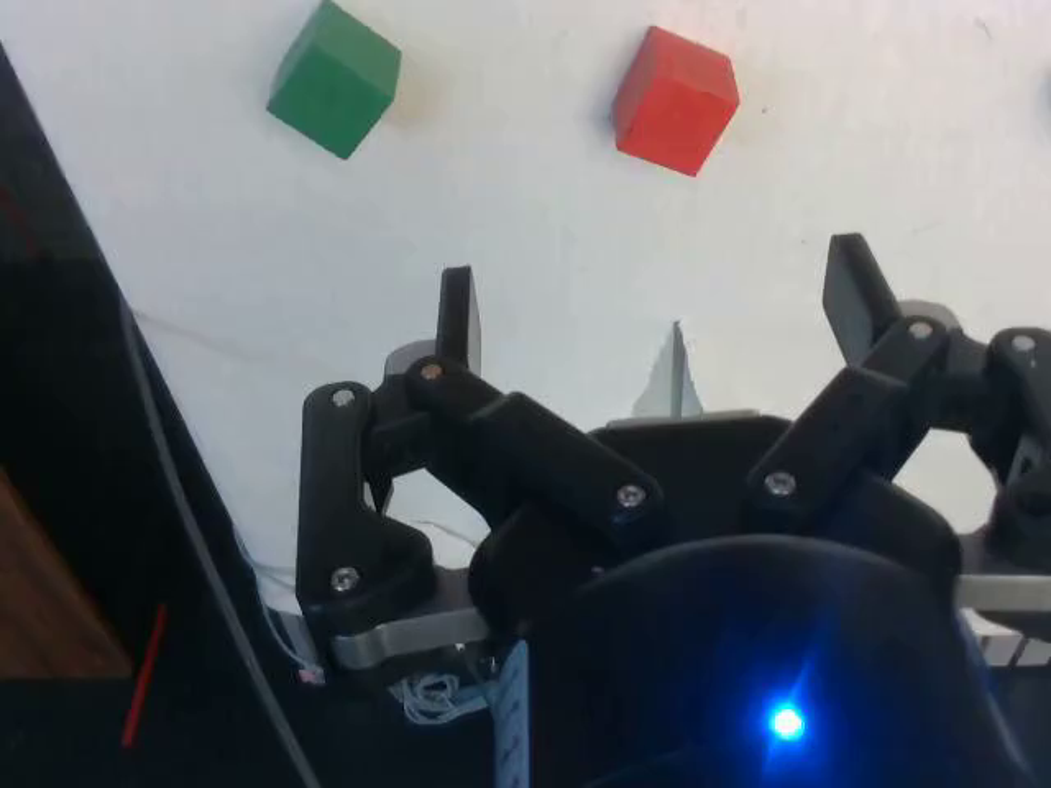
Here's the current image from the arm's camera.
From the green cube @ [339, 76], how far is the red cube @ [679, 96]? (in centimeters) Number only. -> 17.4
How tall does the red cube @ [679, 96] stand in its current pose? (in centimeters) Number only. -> 4.9
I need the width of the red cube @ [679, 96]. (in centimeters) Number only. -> 6.4
